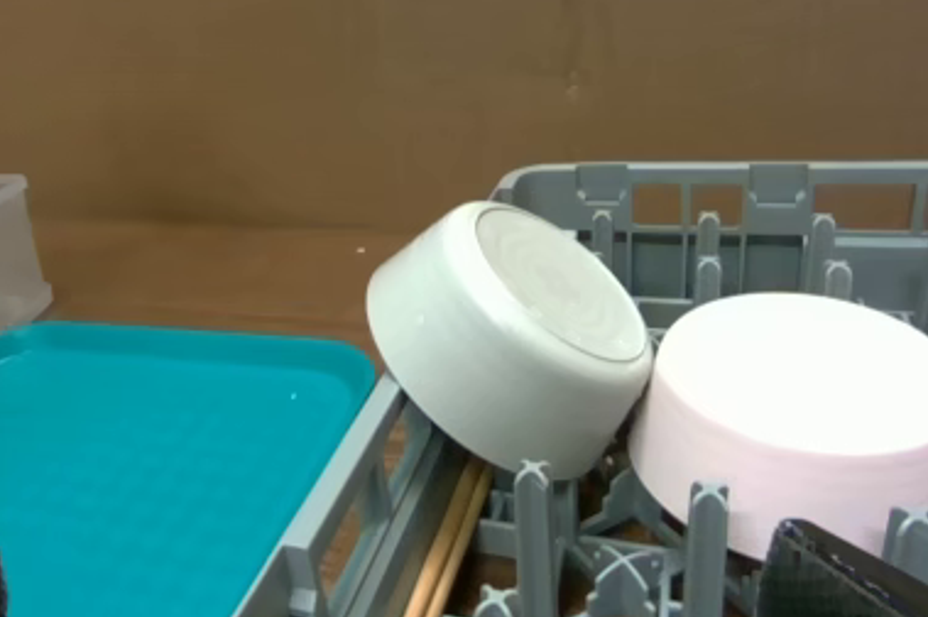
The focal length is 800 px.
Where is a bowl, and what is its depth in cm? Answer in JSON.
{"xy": [508, 324], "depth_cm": 26.7}
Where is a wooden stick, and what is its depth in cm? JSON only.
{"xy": [441, 544], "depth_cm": 30.3}
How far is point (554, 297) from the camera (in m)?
0.286
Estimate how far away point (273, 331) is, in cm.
54.8
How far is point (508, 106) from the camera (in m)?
0.602
